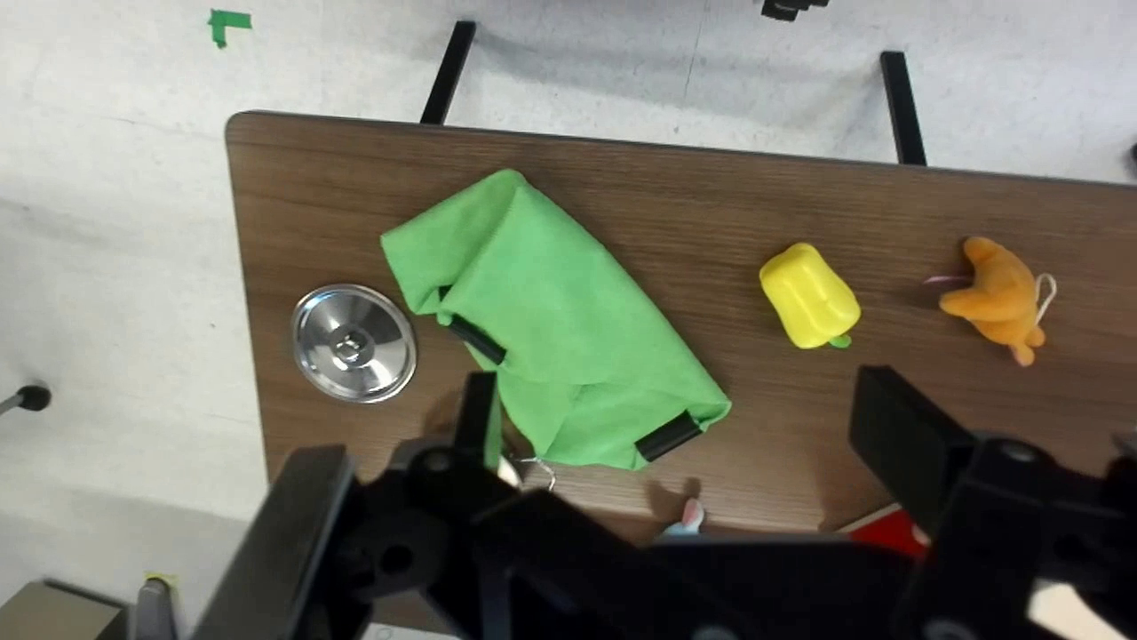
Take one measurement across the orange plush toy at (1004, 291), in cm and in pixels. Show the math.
True span ≈ 4.7 cm
Opposite edges: (978, 331), (1024, 263)
Apparent span = √((1024 - 978)² + (331 - 263)²) = 82 px
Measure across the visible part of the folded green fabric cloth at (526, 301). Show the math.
True span ≈ 23.8 cm
Opposite edges: (442, 202), (659, 456)
Apparent span = √((659 - 442)² + (456 - 202)²) = 334 px
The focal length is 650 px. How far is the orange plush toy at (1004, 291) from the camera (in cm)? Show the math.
Distance = focal length · true span / apparent span = 650 · 4.7 / 82 = 37.3 cm
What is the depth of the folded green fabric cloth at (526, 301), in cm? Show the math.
Distance = focal length · true span / apparent span = 650 · 23.8 / 334 = 46.3 cm
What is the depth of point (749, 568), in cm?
9.1
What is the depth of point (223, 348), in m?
1.314
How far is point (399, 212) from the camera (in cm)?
44.6
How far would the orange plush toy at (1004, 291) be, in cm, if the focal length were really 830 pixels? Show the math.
Distance = focal length · true span / apparent span = 830 · 4.7 / 82 = 47.6 cm
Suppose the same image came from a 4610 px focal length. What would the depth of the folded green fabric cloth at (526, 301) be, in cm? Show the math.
Distance = focal length · true span / apparent span = 4610 · 23.8 / 334 = 328.5 cm
